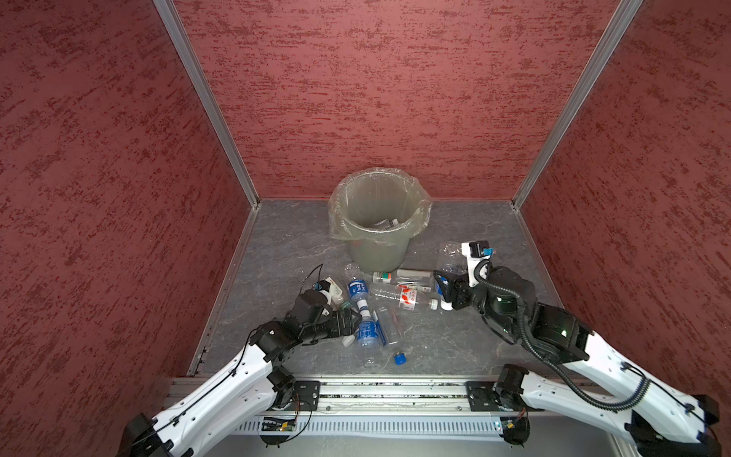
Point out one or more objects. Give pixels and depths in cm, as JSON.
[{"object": "blue cap clear bottle", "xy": [388, 320], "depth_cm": 86.7}, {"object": "white perforated cable duct", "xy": [292, 424], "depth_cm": 72.5}, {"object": "aluminium base rail", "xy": [425, 397], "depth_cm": 77.0}, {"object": "grey mesh waste bin", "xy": [379, 211], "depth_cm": 100.8}, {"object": "clear plastic bin liner", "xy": [368, 206], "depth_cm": 102.3}]
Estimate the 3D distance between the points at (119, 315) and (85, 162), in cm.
33.2
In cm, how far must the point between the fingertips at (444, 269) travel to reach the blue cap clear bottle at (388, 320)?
30.6
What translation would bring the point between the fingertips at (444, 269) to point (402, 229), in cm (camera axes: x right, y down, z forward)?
-8.9, -9.4, 11.6
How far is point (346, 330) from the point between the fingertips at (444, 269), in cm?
29.0
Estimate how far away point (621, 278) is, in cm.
75.1
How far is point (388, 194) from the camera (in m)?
0.950
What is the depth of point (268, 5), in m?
0.717
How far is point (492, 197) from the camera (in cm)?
126.0
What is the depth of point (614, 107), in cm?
77.4
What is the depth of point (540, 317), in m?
0.483
